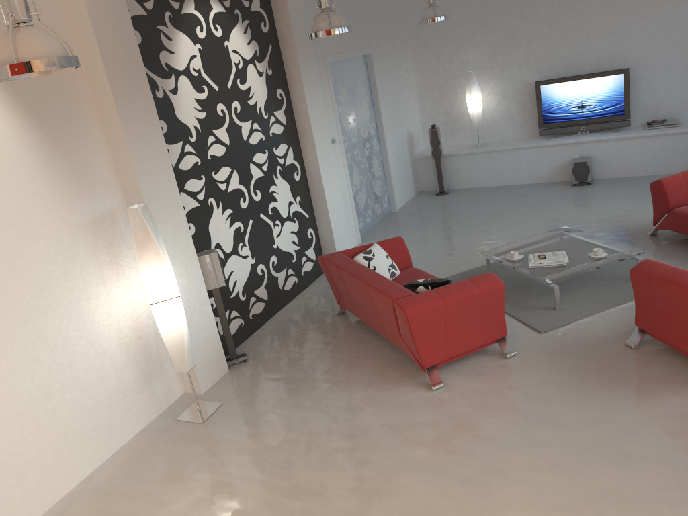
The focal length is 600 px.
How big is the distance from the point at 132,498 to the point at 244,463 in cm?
77

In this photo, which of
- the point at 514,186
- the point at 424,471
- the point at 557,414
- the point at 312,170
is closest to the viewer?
the point at 424,471

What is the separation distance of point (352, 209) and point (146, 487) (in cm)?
495

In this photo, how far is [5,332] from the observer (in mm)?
3833

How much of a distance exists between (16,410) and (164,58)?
9.96 ft

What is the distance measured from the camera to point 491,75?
9988mm

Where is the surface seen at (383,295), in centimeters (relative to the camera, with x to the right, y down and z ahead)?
(31, 30, 466)

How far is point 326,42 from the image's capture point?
770cm

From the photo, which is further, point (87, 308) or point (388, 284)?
point (388, 284)

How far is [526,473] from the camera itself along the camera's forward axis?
3.57 metres

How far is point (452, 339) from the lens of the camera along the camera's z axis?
185 inches

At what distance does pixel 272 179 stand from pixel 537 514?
14.4 ft

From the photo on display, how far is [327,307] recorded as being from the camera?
6.50m

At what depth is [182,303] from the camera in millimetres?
4700

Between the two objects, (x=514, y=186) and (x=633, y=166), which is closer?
(x=633, y=166)

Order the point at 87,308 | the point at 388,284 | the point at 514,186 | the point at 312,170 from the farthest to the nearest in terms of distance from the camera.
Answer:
the point at 514,186 > the point at 312,170 > the point at 388,284 > the point at 87,308

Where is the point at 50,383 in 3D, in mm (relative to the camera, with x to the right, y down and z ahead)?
(-2025, 870, 4115)

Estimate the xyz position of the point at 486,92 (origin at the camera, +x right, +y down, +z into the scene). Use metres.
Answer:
(2.43, -2.81, 10.12)

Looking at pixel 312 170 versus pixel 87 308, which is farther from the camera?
pixel 312 170

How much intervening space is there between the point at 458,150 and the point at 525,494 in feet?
24.8

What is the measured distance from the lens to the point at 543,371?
4564 millimetres

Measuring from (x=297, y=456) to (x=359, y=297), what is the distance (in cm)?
162

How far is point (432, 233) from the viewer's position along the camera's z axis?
825cm
